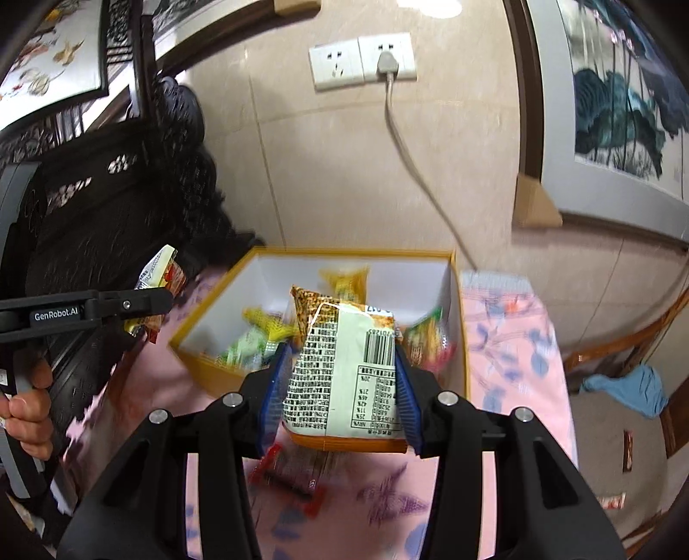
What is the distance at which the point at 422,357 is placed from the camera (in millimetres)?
284

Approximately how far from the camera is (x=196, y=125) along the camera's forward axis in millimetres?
366

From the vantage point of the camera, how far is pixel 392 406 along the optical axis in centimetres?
9.6

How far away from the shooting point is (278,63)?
1.130 ft

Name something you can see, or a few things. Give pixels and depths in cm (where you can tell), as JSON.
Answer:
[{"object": "blue cloth", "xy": [628, 388]}, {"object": "socket", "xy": [367, 60], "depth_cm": 31.2}, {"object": "dark carved chair", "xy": [129, 194], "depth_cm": 36.7}, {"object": "pink floral tablecloth", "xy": [509, 344], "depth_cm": 33.5}, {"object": "framed painting", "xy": [624, 107]}, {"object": "barcode", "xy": [379, 348], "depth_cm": 10.6}]

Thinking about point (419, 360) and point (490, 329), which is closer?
point (419, 360)

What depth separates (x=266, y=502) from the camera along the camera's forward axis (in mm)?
206

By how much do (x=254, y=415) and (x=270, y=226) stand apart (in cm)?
53.6

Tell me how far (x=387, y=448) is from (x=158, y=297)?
0.163 meters

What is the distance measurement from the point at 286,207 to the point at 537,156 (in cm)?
48.3

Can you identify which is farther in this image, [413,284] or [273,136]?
[273,136]

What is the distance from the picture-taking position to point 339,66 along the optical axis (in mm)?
329

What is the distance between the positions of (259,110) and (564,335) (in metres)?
0.895

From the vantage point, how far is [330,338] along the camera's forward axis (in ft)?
0.351

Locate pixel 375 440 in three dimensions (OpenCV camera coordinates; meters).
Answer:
(0.013, 0.063, 0.091)

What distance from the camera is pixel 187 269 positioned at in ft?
1.671

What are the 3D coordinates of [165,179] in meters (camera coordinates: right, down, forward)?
(-0.375, -0.219, 0.440)

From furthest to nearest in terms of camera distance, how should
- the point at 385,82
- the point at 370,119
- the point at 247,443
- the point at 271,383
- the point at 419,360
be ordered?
the point at 370,119 > the point at 385,82 > the point at 419,360 > the point at 271,383 > the point at 247,443
